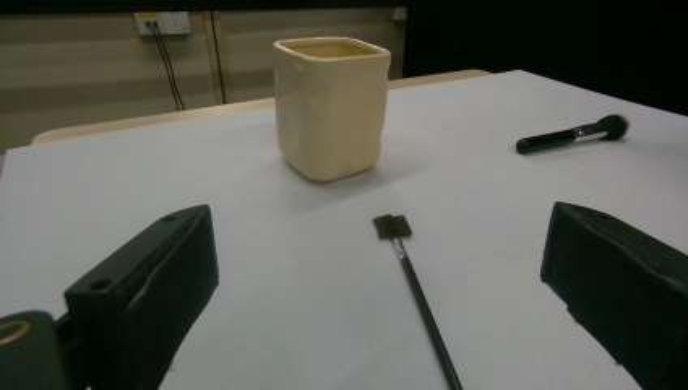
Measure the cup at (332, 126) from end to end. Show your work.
Physical size ≈ 13.4 cm
Edges: (332, 38), (332, 179)
Size in the image = 179 - 38 = 141 px
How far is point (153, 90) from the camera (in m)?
1.321
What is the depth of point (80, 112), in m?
1.227
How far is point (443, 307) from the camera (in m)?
0.210
